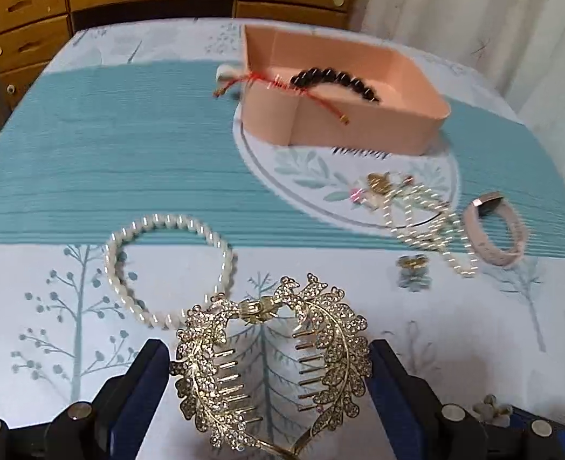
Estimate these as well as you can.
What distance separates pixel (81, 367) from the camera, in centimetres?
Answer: The depth is 13.7 cm.
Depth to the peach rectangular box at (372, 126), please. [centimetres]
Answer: 24.2 cm from the camera.
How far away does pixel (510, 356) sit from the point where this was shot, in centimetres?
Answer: Estimated at 17.9 cm.
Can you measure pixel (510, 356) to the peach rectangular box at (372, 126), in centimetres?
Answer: I'd say 19.7 cm.
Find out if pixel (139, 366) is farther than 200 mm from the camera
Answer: Nope.
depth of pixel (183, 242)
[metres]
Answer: Approximately 0.189 m.
